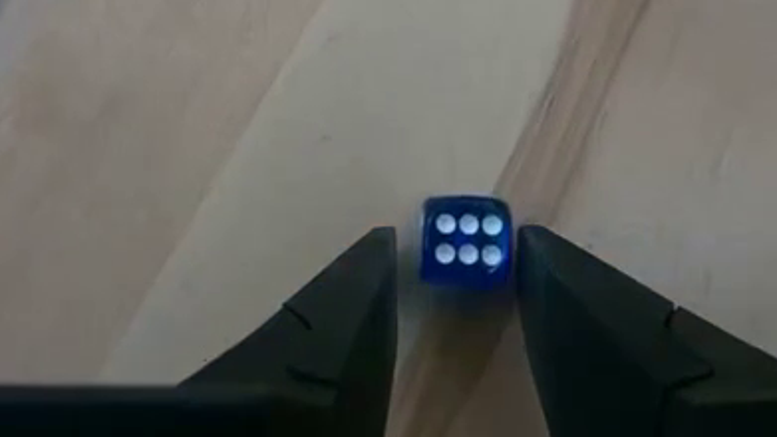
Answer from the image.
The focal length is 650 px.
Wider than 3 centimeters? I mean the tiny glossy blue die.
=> No.
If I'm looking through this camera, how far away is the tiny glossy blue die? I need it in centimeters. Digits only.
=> 10.2
